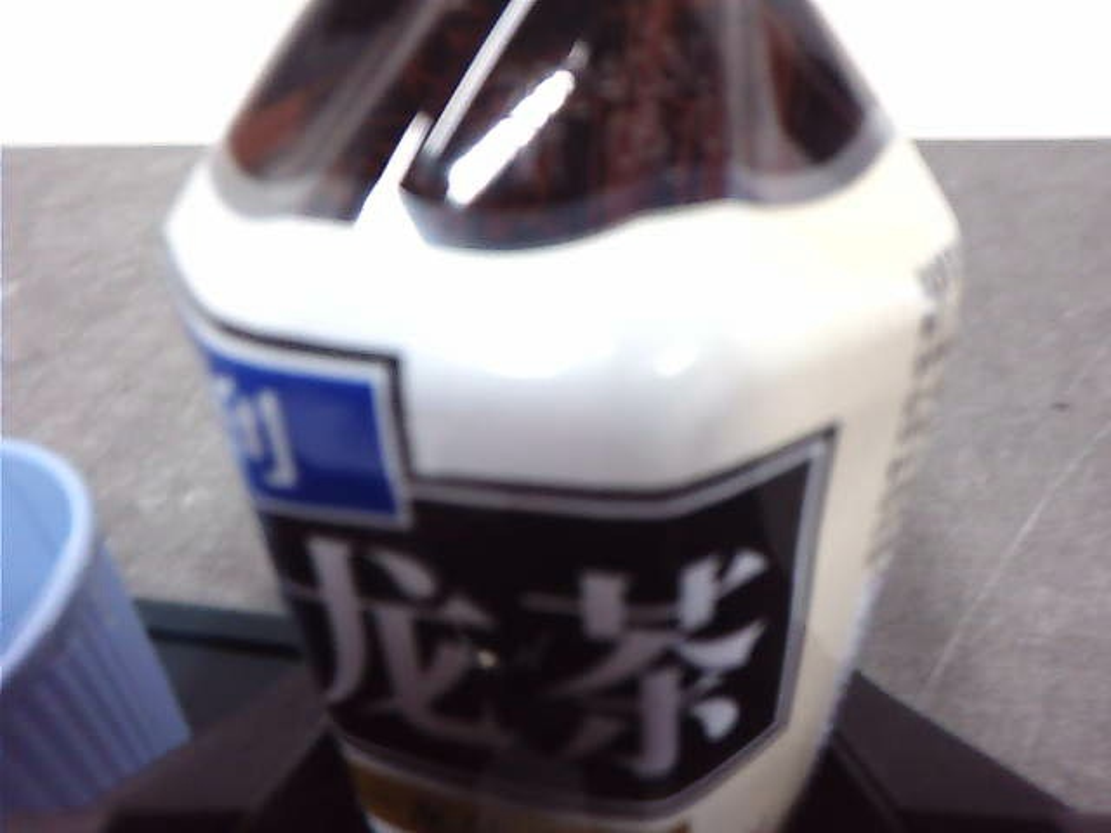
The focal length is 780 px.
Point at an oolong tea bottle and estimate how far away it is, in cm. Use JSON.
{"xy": [573, 450], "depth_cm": 4.9}
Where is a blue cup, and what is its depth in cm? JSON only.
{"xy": [63, 644], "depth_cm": 10.8}
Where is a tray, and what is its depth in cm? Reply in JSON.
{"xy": [210, 634], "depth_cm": 24.7}
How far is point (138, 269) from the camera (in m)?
0.470
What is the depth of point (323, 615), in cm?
6.1
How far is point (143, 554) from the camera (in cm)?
27.8
